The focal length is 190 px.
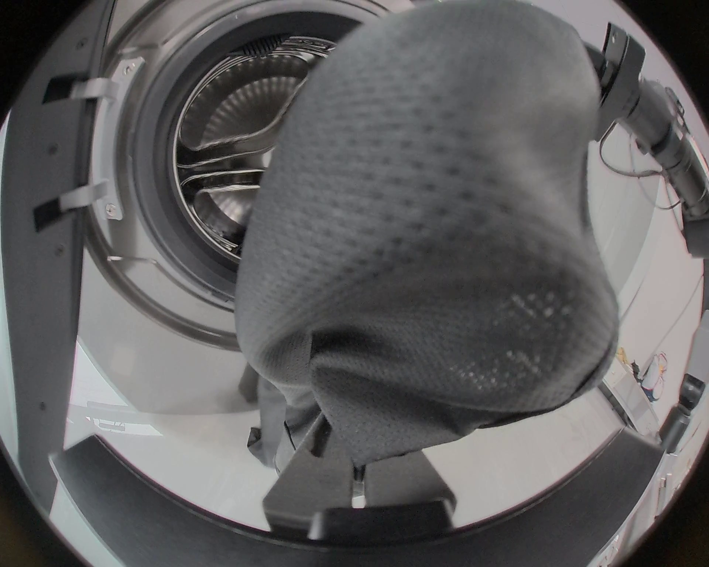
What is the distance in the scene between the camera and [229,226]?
396 mm

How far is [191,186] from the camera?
302 mm

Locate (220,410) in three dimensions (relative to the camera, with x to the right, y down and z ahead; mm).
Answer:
(-261, 248, 281)

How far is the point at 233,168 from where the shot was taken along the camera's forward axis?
1.049ft

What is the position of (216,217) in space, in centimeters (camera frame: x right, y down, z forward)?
(-31.4, -15.0, 36.5)

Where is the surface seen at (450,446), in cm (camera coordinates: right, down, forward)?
(26.8, 45.6, 39.5)

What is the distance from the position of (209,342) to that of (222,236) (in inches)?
12.10

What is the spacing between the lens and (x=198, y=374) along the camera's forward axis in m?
0.207

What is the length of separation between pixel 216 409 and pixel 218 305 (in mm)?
265

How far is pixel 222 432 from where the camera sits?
0.898ft

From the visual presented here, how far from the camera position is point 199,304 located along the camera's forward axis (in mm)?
165

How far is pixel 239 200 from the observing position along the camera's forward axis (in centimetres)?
37.0

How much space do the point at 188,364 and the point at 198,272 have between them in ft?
0.470

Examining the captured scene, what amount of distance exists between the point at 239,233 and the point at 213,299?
31.3 centimetres

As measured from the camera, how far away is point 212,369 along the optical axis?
0.214 metres

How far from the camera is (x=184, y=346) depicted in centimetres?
17.3
